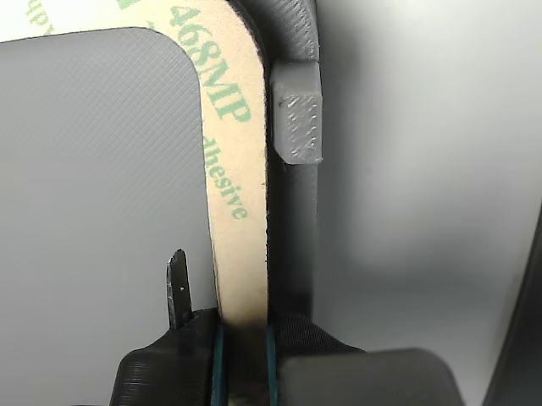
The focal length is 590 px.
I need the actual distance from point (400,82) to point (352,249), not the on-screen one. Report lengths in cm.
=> about 6 cm
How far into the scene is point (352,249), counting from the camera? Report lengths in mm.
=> about 189 mm
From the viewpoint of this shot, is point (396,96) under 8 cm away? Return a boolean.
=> false
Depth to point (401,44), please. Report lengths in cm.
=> about 15 cm
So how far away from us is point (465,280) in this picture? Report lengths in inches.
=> about 8 in
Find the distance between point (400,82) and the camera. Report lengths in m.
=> about 0.16 m
